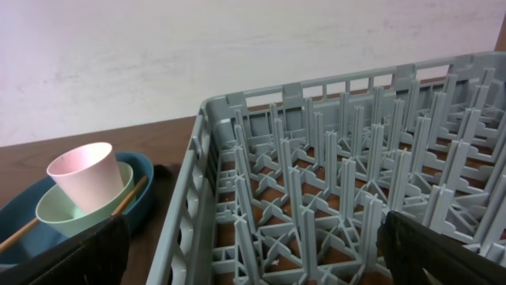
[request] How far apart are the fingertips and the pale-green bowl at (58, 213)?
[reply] 36.0 cm.
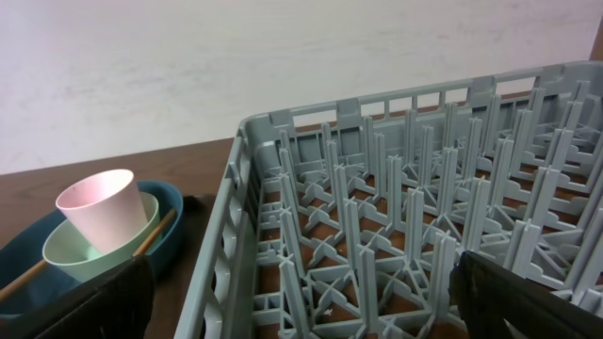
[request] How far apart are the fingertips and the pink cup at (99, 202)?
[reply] 28.8 cm.
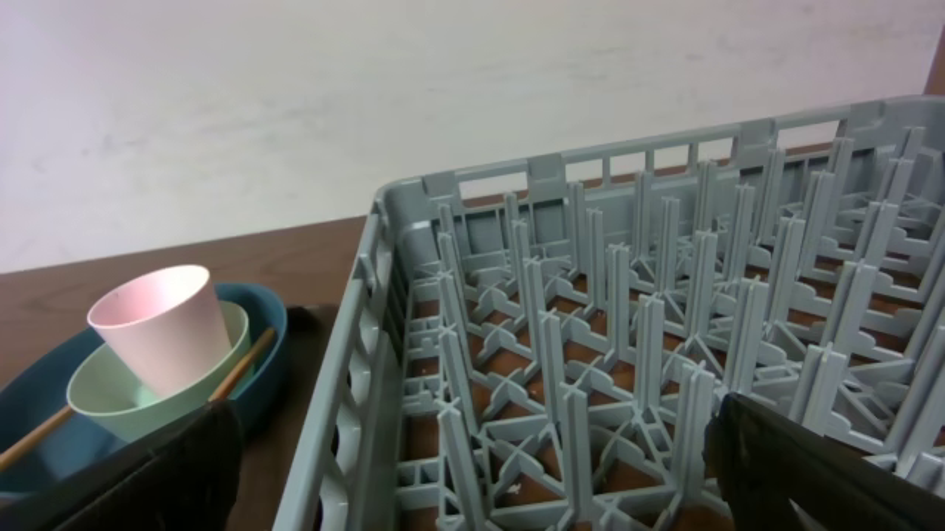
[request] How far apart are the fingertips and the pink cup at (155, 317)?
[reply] 28.7 cm.
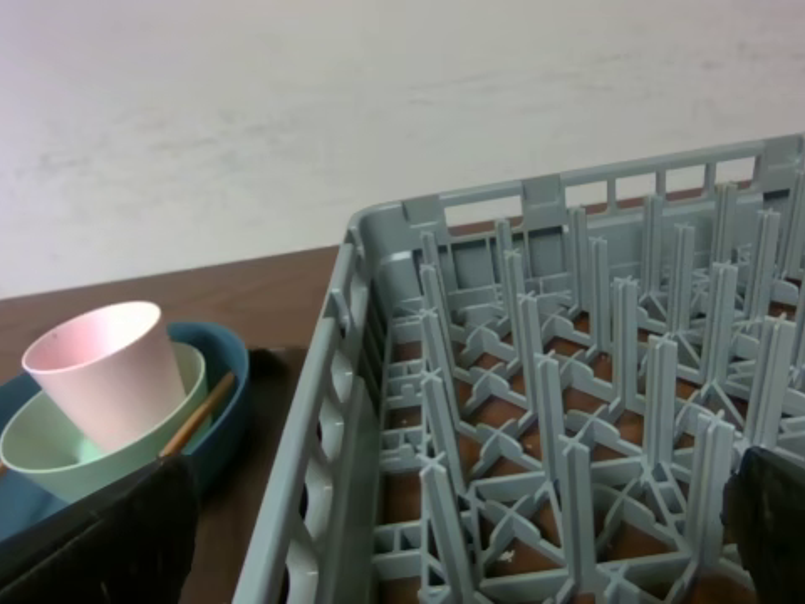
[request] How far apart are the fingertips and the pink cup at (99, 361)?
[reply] 28.8 cm.
